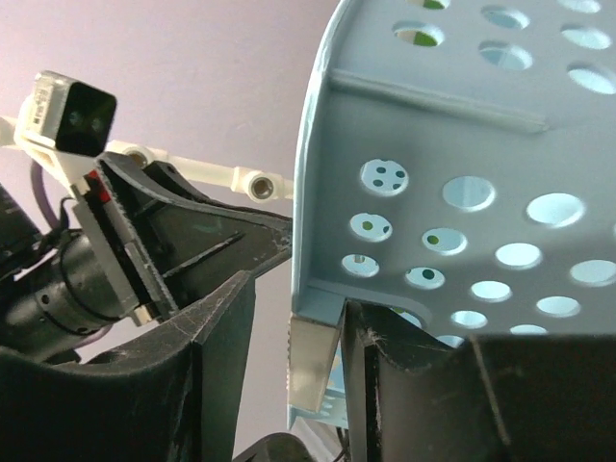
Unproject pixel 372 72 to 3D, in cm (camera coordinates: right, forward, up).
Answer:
(1.1, 7.1, 2.7)

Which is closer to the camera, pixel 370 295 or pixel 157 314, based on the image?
pixel 370 295

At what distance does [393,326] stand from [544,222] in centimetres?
3.8

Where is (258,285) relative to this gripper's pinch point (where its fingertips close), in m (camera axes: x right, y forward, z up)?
(-0.070, 0.481, -0.064)

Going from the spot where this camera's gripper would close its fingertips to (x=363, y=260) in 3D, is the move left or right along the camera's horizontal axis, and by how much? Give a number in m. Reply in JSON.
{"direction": "right", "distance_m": 0.018}

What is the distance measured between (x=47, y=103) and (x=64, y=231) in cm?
7.9

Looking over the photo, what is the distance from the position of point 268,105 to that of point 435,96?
60.5 centimetres

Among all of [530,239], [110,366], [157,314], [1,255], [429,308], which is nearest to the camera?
[110,366]

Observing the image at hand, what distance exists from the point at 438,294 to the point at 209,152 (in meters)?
0.548

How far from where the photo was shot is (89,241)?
24.8cm

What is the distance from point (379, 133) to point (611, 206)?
0.048m

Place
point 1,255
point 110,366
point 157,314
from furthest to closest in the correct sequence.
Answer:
1. point 1,255
2. point 157,314
3. point 110,366

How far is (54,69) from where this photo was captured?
0.547 meters

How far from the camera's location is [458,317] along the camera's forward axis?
0.118 meters

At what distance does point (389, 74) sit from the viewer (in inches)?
2.79

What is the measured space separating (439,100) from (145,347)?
71 millimetres

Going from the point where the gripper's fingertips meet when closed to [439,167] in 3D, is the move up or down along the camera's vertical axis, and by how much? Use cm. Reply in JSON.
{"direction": "up", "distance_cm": 3.0}

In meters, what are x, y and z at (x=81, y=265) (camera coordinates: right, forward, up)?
(-0.133, 0.246, -0.020)

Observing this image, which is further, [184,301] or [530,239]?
[184,301]

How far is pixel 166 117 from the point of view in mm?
593

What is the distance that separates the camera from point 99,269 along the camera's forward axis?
0.244m

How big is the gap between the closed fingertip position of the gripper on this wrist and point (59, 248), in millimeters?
187

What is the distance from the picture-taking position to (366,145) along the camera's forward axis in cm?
8.0

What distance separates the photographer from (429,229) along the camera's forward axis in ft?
0.305

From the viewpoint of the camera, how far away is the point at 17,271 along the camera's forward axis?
26.0 centimetres

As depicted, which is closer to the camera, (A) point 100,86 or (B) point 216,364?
(B) point 216,364

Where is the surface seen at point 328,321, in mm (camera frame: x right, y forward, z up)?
(6, 114, -25)
